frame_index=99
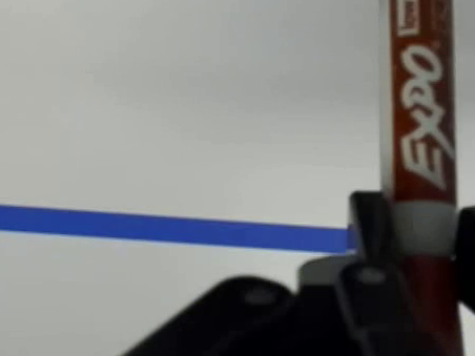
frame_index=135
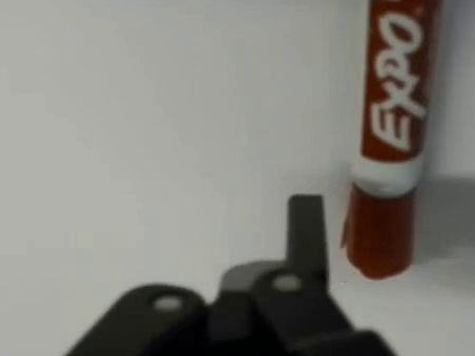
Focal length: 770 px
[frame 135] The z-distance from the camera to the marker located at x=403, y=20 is 6 inches.
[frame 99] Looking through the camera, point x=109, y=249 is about 19 inches away.
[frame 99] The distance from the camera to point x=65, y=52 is 15 inches.
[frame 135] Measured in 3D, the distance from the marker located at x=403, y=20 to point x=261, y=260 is 4 inches.
